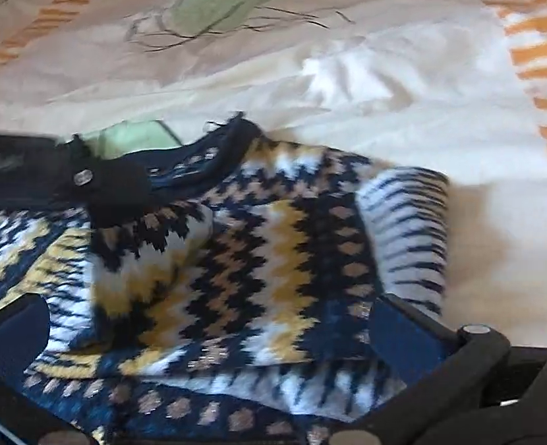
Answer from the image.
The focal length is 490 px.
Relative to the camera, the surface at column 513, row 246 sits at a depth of 24.8 cm.
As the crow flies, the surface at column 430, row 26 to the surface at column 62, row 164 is 39.3 cm.
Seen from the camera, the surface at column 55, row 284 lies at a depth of 28.7 cm.
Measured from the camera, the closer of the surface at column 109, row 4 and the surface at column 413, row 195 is the surface at column 413, row 195.
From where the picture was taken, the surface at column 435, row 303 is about 21.7 cm away.
